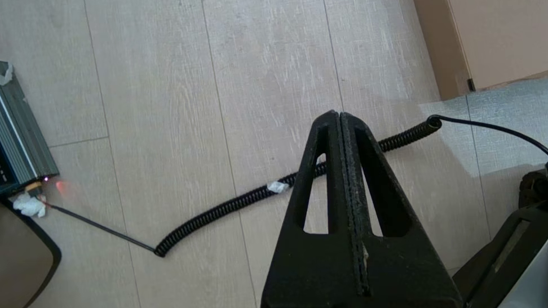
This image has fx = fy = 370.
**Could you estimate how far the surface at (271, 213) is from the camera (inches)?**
That's 25 in.

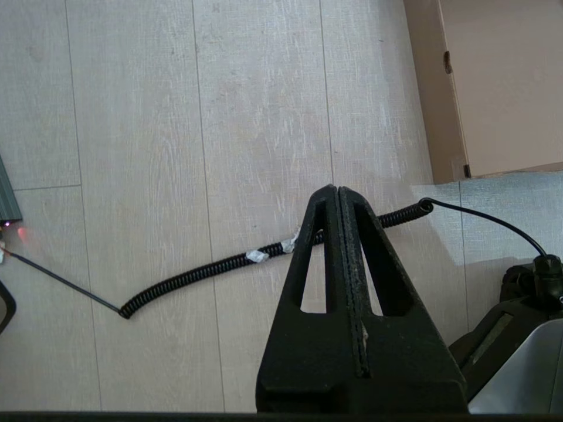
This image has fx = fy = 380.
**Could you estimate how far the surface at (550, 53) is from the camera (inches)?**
That's 23 in.

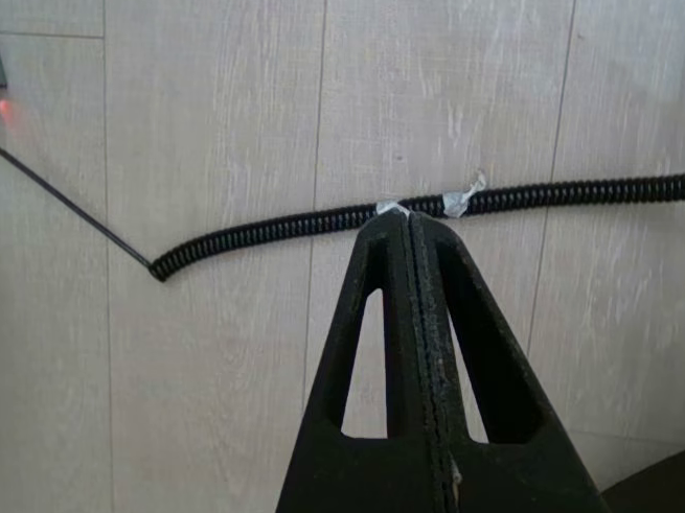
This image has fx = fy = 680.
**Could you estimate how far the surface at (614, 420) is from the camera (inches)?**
That's 24 in.

